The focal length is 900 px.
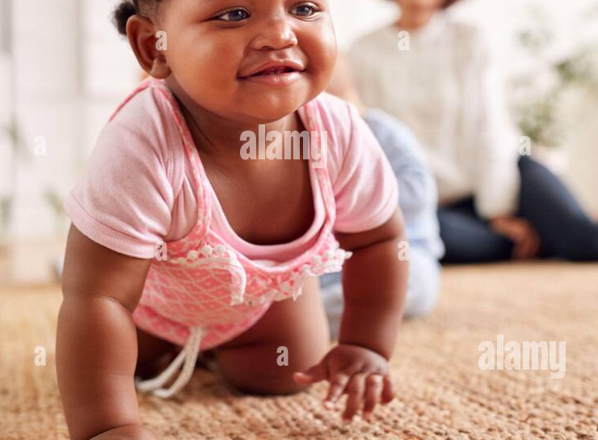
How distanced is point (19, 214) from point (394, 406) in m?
1.36

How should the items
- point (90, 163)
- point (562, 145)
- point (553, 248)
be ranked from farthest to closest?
point (562, 145) > point (553, 248) > point (90, 163)

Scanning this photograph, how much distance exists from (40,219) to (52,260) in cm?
12

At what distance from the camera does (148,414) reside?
0.95 m

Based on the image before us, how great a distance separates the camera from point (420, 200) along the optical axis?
1.49 metres

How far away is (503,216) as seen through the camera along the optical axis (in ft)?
7.89

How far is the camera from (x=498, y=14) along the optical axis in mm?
4298

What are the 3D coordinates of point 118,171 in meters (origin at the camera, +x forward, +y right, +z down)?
(0.77, -0.16, -0.04)

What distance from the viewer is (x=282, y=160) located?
886 millimetres

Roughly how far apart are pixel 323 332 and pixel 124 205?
1.32 feet

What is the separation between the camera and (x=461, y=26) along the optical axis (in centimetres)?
248

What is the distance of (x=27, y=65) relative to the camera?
2.07 m

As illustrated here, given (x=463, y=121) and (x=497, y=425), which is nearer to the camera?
(x=497, y=425)

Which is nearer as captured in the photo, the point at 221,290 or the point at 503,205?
the point at 221,290

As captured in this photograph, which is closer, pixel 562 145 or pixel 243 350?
pixel 243 350

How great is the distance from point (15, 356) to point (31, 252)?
88 cm

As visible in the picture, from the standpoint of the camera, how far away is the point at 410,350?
1237 mm

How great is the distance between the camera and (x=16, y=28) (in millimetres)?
2003

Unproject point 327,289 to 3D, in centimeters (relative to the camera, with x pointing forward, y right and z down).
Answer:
(135, 4, 10)

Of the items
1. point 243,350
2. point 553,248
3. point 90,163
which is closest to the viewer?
point 90,163

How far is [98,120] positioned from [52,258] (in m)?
0.34

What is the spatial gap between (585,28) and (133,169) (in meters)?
4.00

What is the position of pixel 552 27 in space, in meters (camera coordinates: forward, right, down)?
(4.24, 1.20, -0.91)
